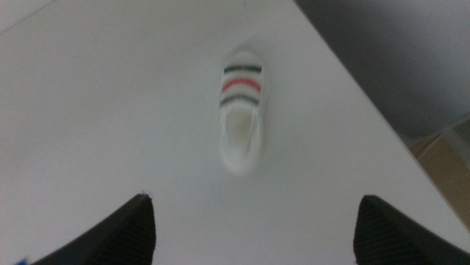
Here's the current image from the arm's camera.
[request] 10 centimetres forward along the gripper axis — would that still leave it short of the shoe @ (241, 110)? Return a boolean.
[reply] True
